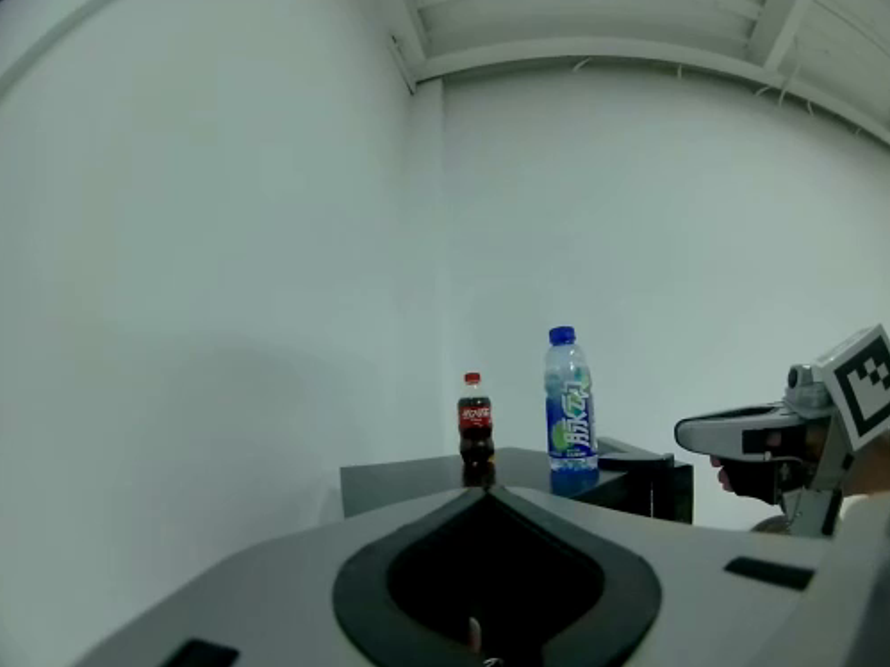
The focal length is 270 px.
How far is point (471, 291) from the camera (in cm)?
83.5
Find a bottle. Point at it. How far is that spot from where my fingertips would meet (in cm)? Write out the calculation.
Where the fingertips would meet: at (494, 471), depth ≈ 11.0 cm
Bottle: at (571, 430), depth ≈ 34.5 cm
Forward = object depth - fingertip depth = 34.5 - 11.0 = 23.5 cm
Right of the fingertips ≈ 12.1 cm
Down from the fingertips ≈ 5.9 cm
Total distance = sqrt(forward^2 + right^2 + down^2) = sqrt(23.5^2 + 12.1^2 + 5.9^2) = 27.1 cm
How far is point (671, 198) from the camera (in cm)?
76.4
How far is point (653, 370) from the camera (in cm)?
69.0
